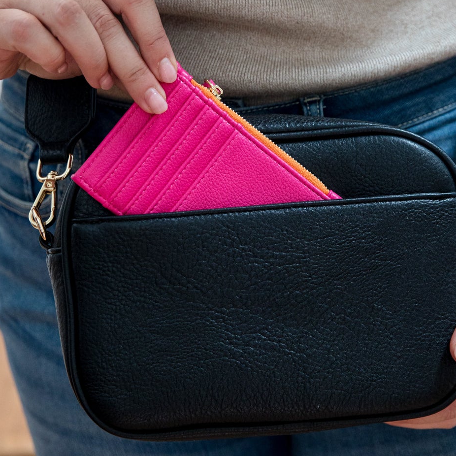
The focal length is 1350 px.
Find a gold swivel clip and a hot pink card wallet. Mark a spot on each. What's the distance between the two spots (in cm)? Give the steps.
Gold swivel clip: at (47, 194), depth ≈ 71.8 cm
Hot pink card wallet: at (191, 159), depth ≈ 67.7 cm
Gap across the image ≈ 7.9 cm
Depth gap = 71.8 - 67.7 = 4.1 cm
Distance = sqrt(gap across the image^2 + depth gap^2) = sqrt(7.9^2 + 4.1^2) = 8.9 cm
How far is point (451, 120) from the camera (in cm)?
76.6
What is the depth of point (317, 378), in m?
0.674
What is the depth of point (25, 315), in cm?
81.4
